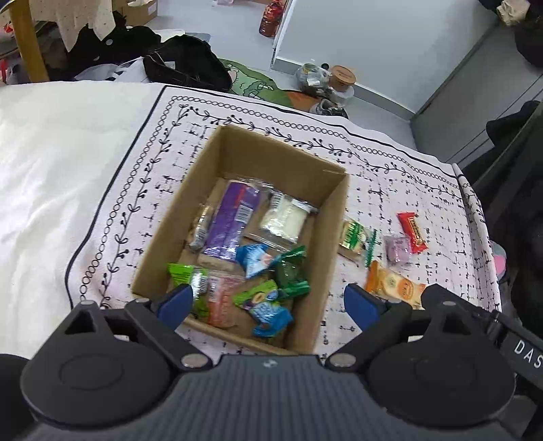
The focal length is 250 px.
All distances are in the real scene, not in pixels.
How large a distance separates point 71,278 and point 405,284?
429 mm

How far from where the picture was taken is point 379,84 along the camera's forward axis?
119.2 cm

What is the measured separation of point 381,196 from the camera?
389mm

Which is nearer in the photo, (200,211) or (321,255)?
(321,255)

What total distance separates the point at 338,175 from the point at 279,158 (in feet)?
0.230

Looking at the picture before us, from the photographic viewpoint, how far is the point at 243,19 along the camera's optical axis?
141.1cm

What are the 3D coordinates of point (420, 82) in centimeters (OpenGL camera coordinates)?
(87.9, 82.9, -108.7)

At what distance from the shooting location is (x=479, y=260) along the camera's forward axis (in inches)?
14.79

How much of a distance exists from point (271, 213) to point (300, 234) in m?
0.049

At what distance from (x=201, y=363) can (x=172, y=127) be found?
0.381 metres

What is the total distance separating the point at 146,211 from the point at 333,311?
27.2cm

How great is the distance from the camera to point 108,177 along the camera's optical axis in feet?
1.000

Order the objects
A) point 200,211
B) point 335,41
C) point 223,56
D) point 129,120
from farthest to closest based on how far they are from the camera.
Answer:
point 223,56 → point 335,41 → point 129,120 → point 200,211

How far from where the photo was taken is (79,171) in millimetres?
295

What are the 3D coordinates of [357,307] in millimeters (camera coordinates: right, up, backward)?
(46, -42, -120)

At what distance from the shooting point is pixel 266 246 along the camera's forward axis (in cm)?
29.9

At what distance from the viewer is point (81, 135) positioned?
315 millimetres

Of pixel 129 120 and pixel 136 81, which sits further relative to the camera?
pixel 136 81

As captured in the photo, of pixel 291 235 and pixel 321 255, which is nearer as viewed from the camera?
pixel 321 255

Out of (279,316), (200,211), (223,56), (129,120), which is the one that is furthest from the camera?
(223,56)

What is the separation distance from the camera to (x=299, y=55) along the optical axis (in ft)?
3.687

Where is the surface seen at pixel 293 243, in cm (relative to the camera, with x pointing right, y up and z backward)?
(2.8, -2.1, -29.4)

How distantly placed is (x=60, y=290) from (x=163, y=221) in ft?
0.598
